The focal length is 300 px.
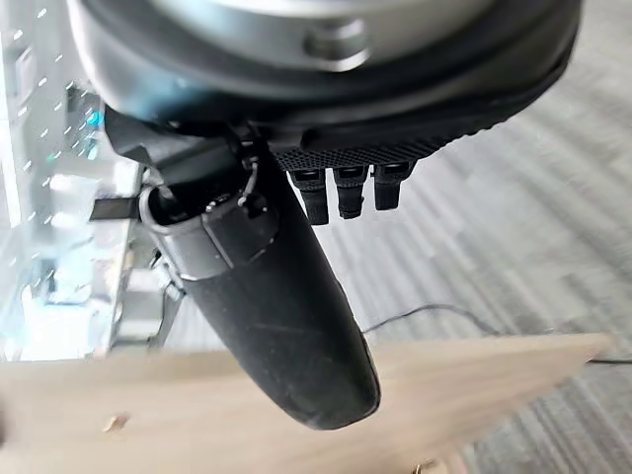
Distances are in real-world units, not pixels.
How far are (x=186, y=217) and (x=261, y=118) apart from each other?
2.5cm

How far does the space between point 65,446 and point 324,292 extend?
16.1cm

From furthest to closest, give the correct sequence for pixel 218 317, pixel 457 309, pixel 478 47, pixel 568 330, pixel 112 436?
pixel 457 309
pixel 568 330
pixel 112 436
pixel 218 317
pixel 478 47

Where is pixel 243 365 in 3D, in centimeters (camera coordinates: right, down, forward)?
(-1.7, 2.8, 7.1)

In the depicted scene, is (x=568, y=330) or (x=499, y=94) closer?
(x=499, y=94)

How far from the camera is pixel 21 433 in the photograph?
129 mm

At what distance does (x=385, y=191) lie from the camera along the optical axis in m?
0.17

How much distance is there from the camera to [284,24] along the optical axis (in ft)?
0.13

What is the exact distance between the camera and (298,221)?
2.39 inches

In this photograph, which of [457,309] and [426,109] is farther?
[457,309]

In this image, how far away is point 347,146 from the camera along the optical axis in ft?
0.20

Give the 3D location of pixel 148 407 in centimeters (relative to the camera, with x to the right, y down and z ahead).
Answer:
(-8.0, 7.7, 14.5)

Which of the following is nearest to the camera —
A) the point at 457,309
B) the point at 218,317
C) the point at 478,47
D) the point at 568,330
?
the point at 478,47

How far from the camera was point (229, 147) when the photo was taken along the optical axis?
54 millimetres

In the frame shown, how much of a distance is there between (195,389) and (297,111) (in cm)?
14.6

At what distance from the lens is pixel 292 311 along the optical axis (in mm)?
63

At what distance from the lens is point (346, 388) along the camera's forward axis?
3.01 inches

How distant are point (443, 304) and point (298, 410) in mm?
868

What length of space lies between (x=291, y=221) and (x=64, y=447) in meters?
0.17

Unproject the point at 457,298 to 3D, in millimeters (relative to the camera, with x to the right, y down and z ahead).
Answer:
(395, 143, 829)

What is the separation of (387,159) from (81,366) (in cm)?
14.3

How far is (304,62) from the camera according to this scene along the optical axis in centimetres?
4.4
